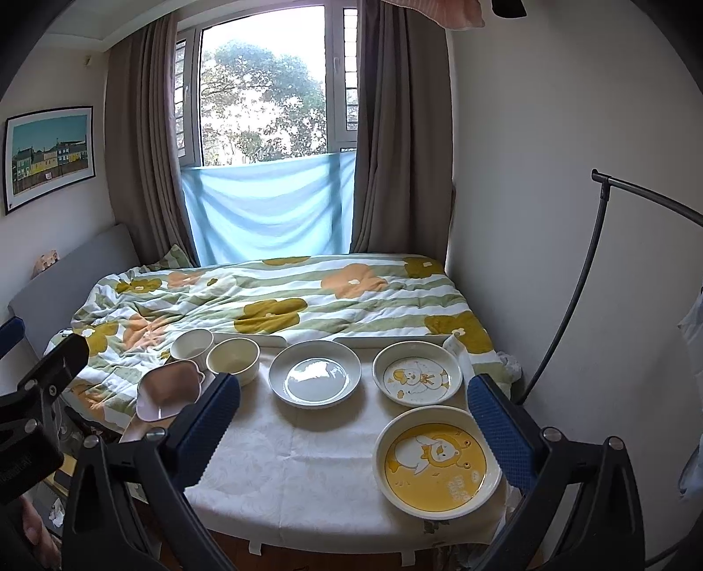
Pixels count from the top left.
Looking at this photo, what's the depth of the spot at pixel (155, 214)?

136.3 centimetres

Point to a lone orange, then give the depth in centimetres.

I don't see a lone orange.

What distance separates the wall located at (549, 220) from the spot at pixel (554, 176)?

14.1 centimetres

